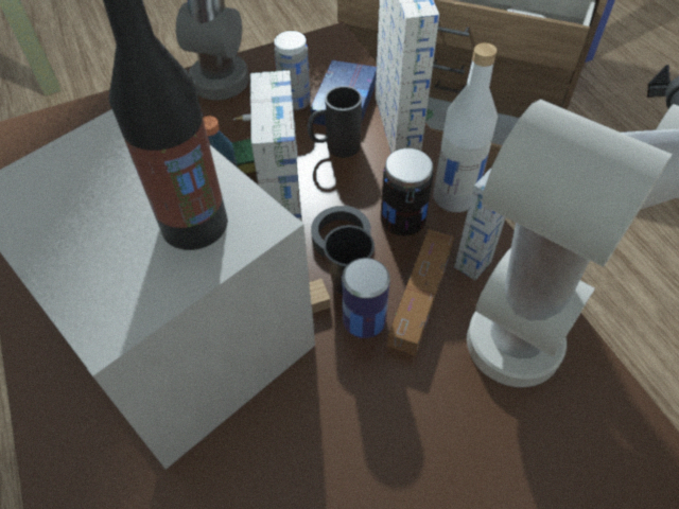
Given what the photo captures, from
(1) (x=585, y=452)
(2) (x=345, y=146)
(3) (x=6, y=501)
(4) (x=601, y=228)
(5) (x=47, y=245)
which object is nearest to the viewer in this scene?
(4) (x=601, y=228)

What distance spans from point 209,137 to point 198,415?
42.2 cm

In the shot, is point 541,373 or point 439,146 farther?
point 439,146

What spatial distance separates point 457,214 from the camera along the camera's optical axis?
106.5cm

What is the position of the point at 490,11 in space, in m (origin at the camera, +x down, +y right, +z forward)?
(-0.643, 0.399, 1.625)

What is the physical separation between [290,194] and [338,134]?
0.670 ft

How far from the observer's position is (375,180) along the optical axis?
1.115 metres

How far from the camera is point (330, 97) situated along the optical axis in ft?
3.607

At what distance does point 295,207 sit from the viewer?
0.986 meters

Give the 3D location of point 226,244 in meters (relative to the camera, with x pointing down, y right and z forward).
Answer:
(-0.011, -0.125, 0.669)

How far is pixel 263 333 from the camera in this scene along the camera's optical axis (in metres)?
0.775

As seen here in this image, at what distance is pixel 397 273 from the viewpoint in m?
0.994

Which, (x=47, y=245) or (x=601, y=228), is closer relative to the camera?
(x=601, y=228)

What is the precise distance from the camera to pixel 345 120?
3.533ft

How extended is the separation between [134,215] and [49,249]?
98 millimetres

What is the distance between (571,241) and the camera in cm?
50.3

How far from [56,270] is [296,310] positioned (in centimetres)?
29.6
